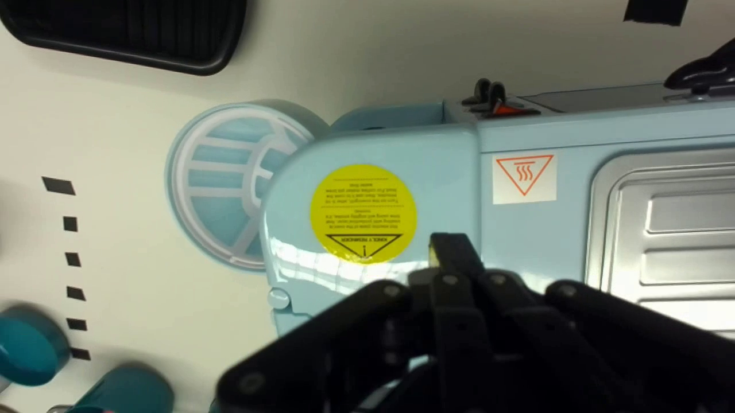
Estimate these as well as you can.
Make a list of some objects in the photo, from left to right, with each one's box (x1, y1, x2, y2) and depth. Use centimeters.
- teal cup: [0, 306, 70, 389]; 57.7 cm
- black plastic tray: [0, 0, 247, 76]; 43.3 cm
- light blue coffee machine: [260, 62, 735, 335]; 24.1 cm

